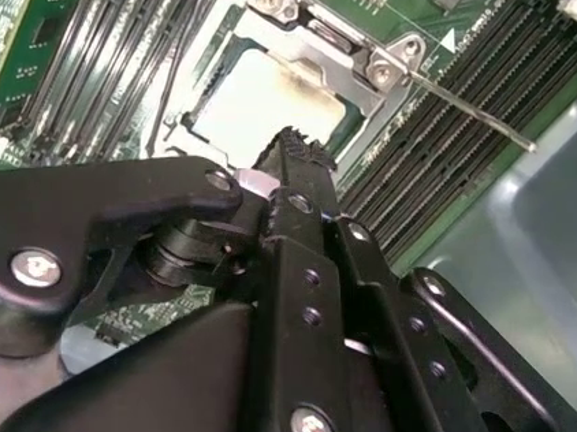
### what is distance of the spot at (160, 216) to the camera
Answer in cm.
9.6cm

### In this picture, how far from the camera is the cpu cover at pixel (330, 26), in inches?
7.1in

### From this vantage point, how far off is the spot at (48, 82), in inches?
7.4in

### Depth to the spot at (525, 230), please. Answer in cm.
20.1cm

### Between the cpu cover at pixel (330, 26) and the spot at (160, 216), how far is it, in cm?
11.0cm

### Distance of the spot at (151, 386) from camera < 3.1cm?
no

